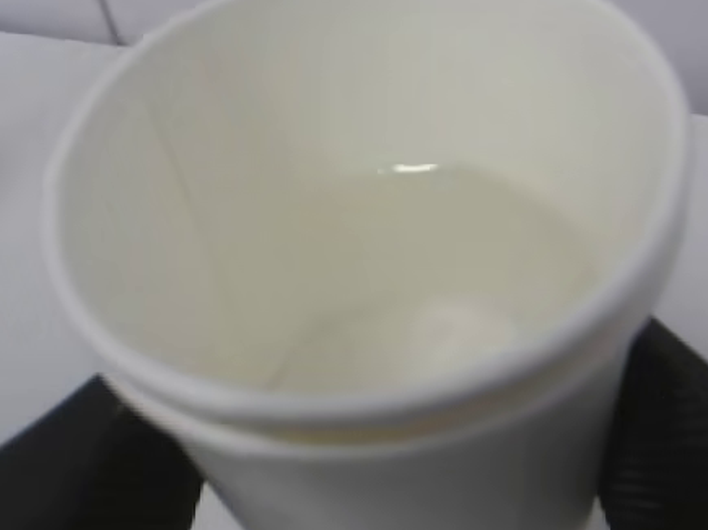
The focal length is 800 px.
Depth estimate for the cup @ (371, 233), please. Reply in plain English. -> About 13.7 cm from the camera.
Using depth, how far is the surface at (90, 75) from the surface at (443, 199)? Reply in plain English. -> The distance is about 35.1 cm.
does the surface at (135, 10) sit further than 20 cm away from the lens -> Yes
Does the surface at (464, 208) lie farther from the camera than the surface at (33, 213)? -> No
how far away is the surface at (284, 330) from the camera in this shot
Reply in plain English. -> Somewhere near 13.9 cm.
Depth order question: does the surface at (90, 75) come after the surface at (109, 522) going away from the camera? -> Yes
